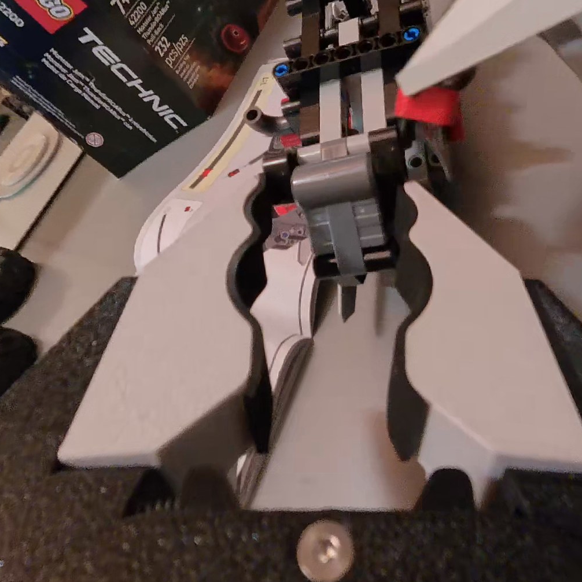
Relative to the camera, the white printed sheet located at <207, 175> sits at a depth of 29.3 cm.
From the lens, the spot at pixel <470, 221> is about 19.1 cm away.
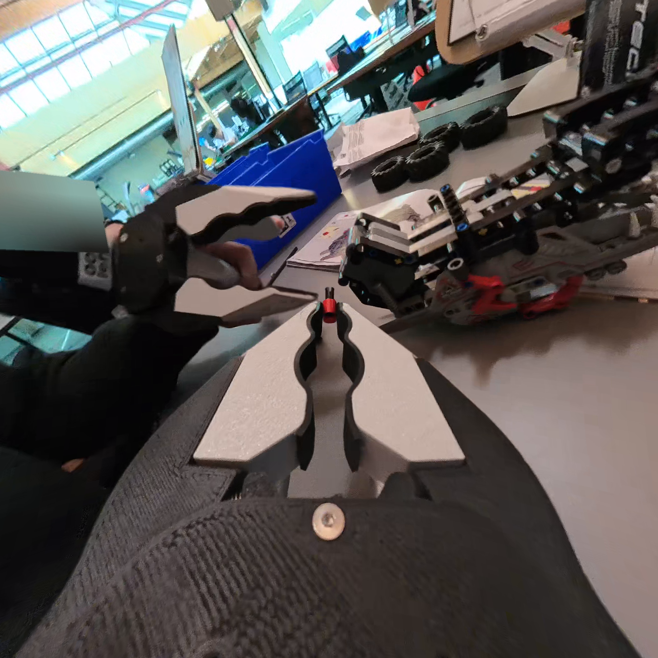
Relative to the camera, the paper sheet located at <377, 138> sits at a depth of 48.2 cm.
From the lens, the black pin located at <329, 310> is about 13.9 cm away.
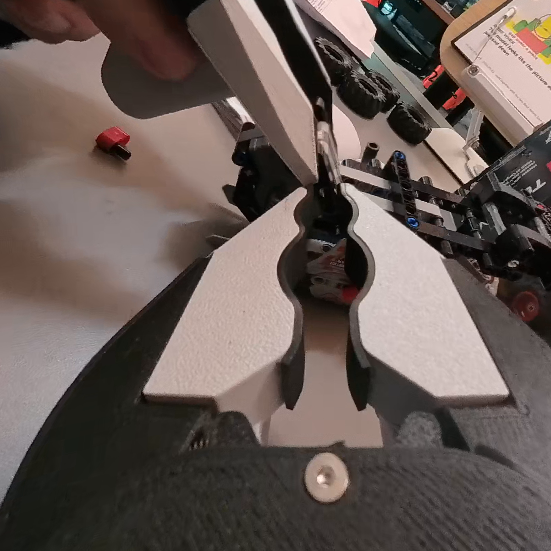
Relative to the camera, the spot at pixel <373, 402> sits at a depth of 7.9 cm.
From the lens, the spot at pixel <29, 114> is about 18.4 cm away.
